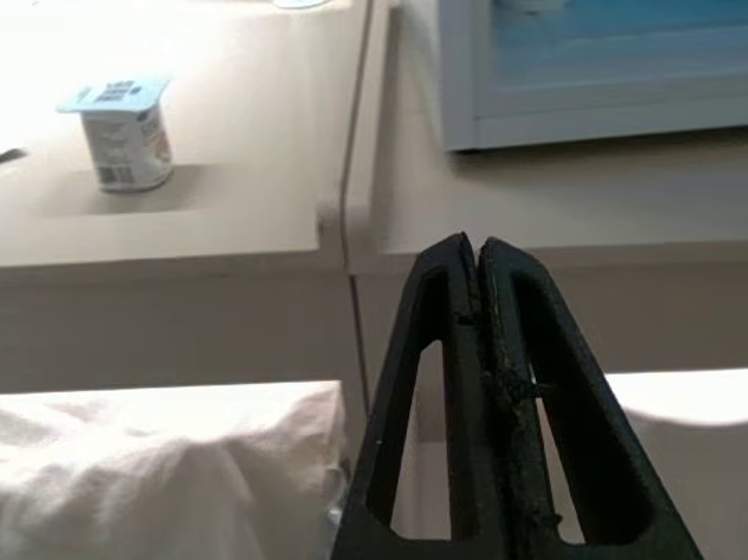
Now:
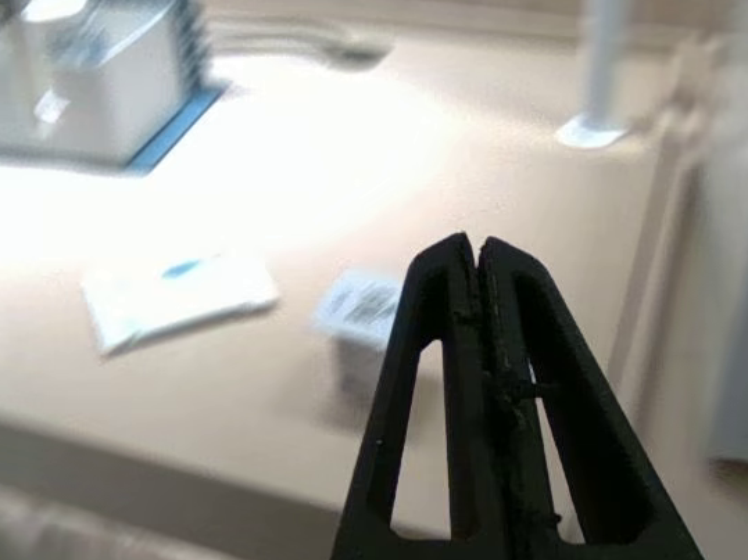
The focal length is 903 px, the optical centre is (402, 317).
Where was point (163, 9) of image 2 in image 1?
out of view
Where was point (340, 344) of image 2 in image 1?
[87, 128]
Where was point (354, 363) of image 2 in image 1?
[115, 147]
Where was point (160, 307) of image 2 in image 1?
out of view
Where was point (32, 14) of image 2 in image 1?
out of view
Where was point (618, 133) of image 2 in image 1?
out of view
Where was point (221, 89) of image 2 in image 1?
out of view
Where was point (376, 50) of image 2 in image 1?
out of view
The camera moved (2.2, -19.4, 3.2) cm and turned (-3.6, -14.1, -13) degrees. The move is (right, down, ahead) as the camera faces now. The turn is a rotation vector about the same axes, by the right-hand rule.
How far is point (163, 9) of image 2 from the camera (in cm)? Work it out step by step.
In image 1: out of view, so can't triangulate
Depth ≈ 85.1 cm
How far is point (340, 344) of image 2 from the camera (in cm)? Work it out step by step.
In image 1: (87, 128)
Lens distortion: small
Corrected for the turn = (87, 128) rotated by (3.6, 14.1, 13) degrees = (370, 39)
Disparity in y = 39 − 344 = -305 px
Pixels from centre = 39 − 317 = -278 px
Depth = (focal length × move down − pixels from centre × move ahead) / disparity = (903 × (-19.4) − (-278) × 3.2) / (-305) = (-17518.2 − (-889.6)) / (-305) = -16628.6 / (-305) = 54.5 cm
